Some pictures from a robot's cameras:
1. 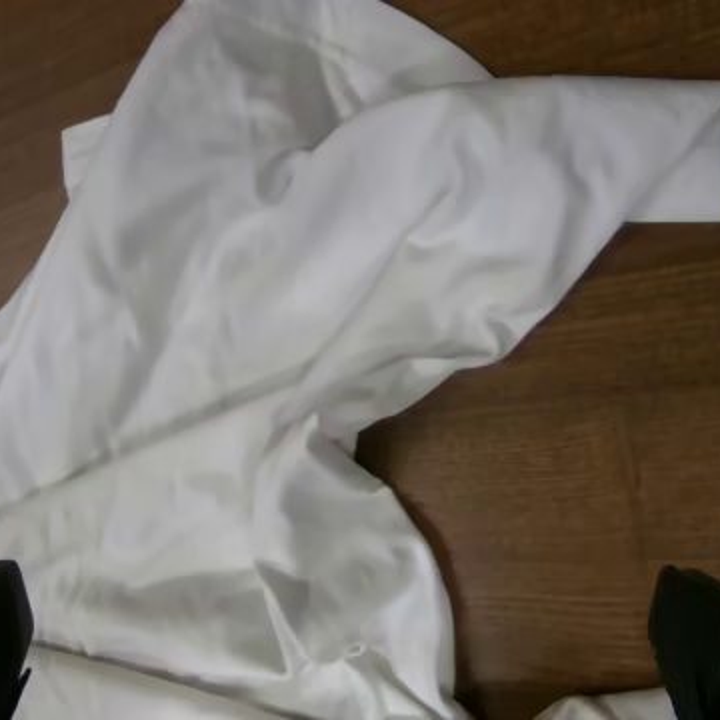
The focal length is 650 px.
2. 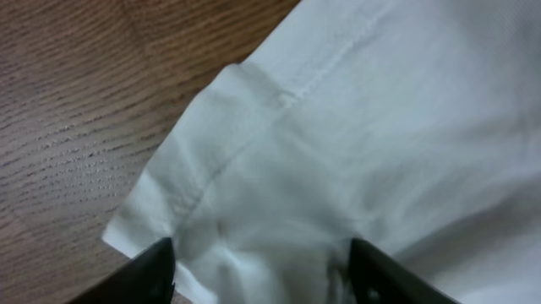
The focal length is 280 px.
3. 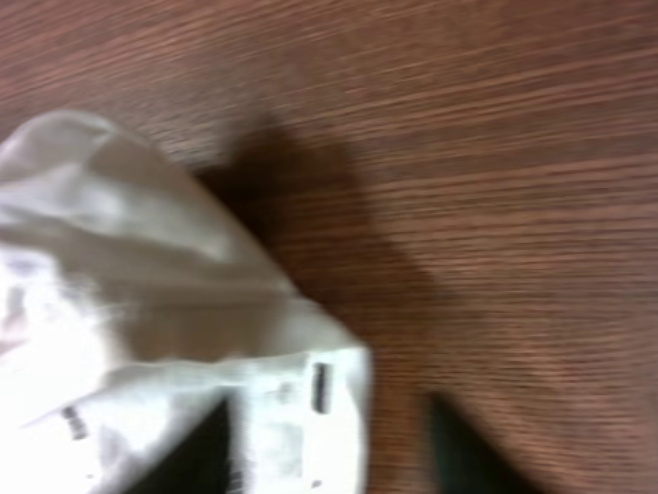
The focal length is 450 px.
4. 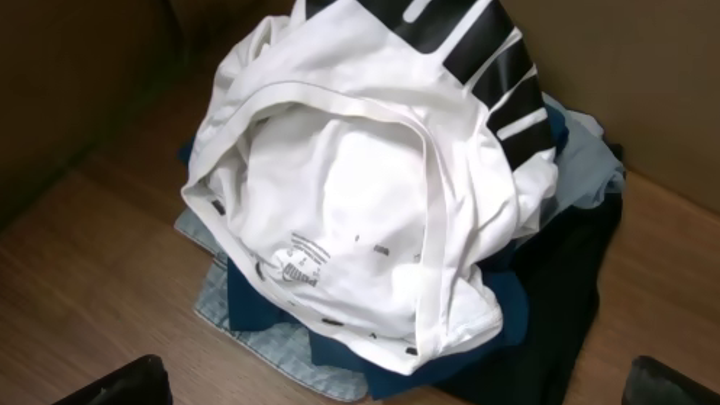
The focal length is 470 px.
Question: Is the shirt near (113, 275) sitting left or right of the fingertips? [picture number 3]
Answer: Left.

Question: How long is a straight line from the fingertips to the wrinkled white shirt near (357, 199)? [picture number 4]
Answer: 184 millimeters.

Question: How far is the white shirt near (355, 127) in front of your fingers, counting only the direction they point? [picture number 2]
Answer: 13 millimeters.

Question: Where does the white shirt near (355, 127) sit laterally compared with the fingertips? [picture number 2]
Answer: Right 29 millimeters.

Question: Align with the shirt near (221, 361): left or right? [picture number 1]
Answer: Left.

